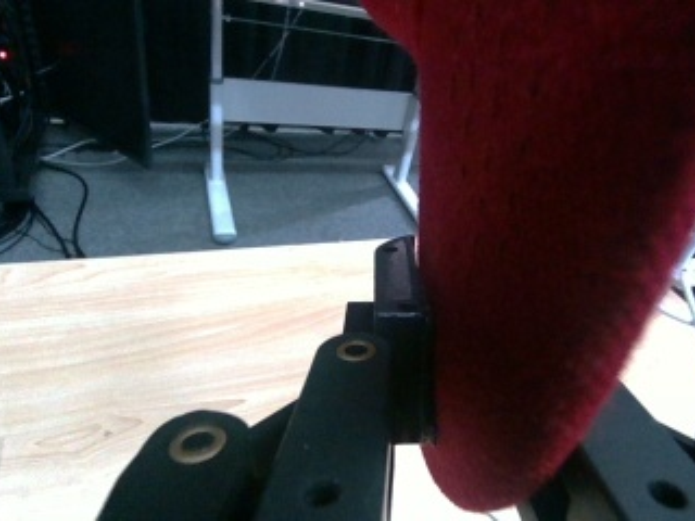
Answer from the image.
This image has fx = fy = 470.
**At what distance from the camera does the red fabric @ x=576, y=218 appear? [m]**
0.046

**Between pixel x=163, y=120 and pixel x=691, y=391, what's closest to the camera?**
pixel x=691, y=391

